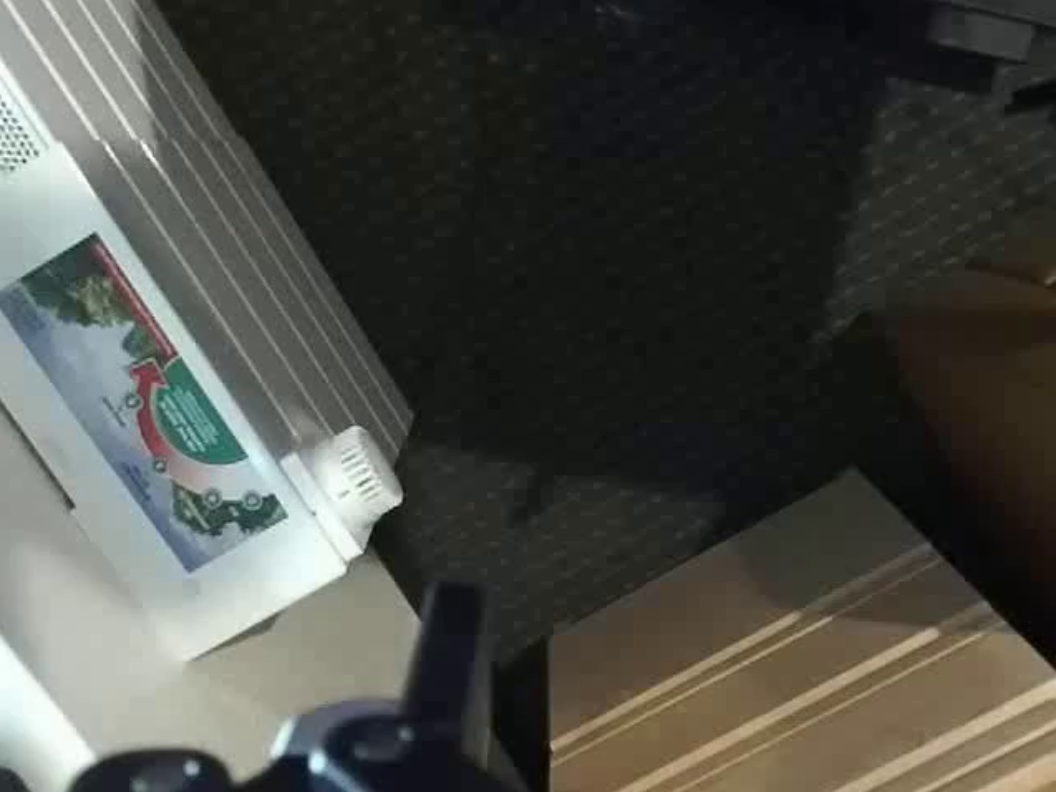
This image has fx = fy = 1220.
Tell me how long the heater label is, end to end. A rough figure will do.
204 mm

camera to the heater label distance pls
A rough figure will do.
739 mm

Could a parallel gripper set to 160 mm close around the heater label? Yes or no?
Yes

